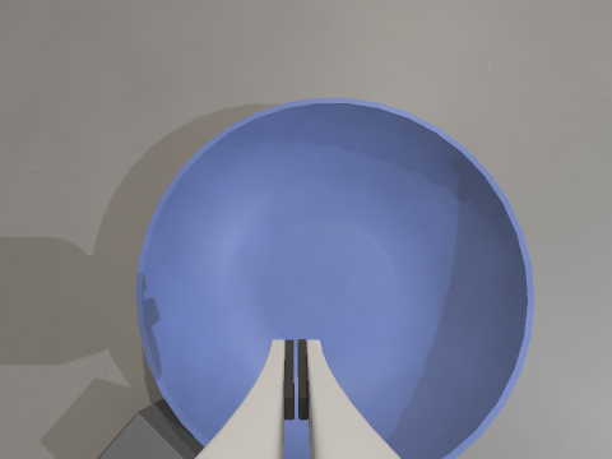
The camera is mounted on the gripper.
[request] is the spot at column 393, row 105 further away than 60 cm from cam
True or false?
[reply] false
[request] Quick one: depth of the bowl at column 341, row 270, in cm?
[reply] 25.6 cm
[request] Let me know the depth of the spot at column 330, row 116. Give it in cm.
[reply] 23.9 cm
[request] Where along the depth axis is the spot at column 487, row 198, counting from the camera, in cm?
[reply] 22.5 cm
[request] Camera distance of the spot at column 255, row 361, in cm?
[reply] 24.4 cm
